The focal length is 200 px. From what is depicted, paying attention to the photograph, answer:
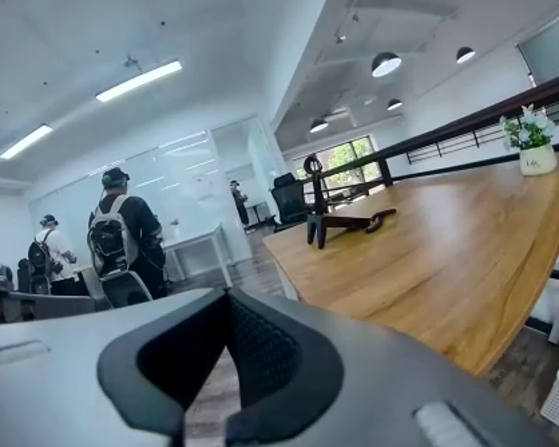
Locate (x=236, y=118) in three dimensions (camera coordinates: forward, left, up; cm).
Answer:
(319.6, 70.9, 184.4)

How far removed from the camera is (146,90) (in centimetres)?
258.3

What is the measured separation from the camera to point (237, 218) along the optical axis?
341.4 cm

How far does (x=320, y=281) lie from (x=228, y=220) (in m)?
3.058

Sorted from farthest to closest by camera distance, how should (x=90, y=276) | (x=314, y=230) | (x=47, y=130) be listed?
(x=90, y=276) > (x=47, y=130) > (x=314, y=230)

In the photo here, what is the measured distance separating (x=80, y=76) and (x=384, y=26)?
5.792 m

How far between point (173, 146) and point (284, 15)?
2657 millimetres

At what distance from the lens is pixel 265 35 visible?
2.029 meters

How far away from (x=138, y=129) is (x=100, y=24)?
1877 millimetres

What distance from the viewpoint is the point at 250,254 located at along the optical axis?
137.25 inches

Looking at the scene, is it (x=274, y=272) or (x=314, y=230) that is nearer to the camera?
(x=314, y=230)

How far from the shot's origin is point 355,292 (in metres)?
0.390

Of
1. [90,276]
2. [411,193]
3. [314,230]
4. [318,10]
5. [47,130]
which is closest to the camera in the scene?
[314,230]

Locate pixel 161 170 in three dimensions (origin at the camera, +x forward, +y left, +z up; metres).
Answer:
(3.018, 2.032, 0.889)

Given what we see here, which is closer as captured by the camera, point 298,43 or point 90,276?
point 298,43

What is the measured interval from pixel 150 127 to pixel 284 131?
3334 mm

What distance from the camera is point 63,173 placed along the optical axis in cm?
247.0

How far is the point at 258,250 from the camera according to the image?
12.580 ft

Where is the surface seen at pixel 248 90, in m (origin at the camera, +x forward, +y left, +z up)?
(3.173, 0.479, 2.411)

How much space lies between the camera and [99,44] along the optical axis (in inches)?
54.23

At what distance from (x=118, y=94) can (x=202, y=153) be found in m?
1.678

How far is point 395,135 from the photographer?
552.9 centimetres
